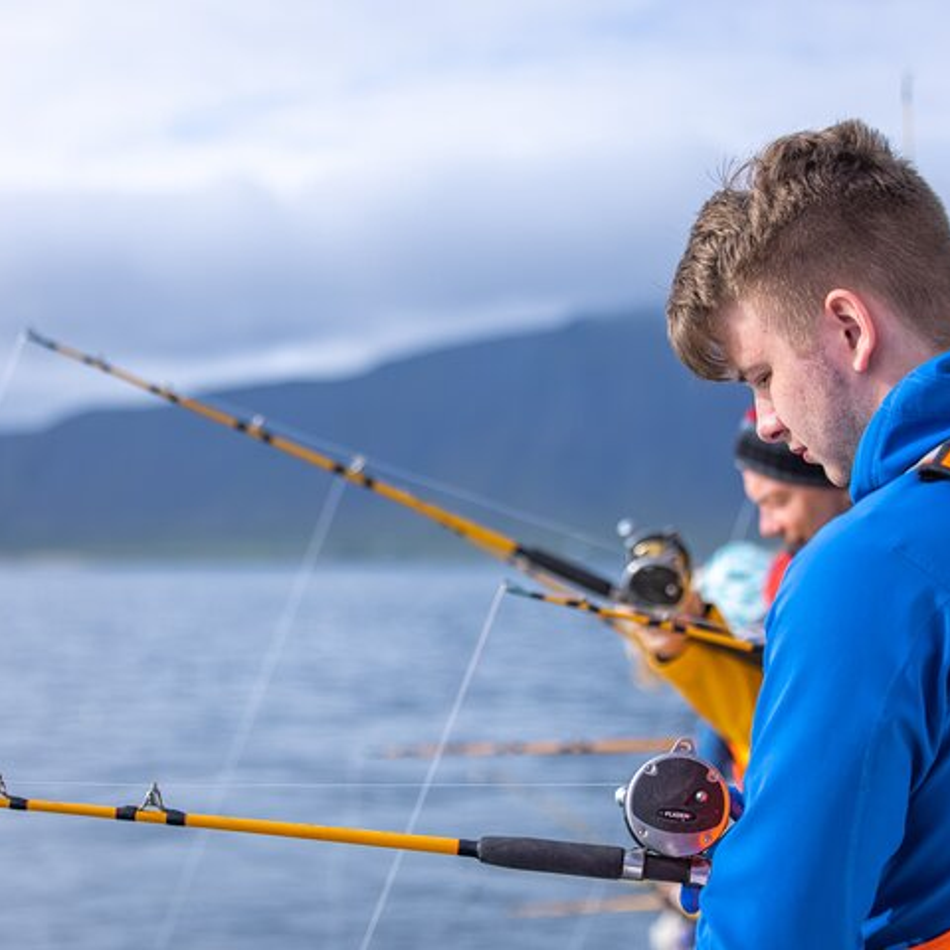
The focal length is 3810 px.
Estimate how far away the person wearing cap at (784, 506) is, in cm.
444.5
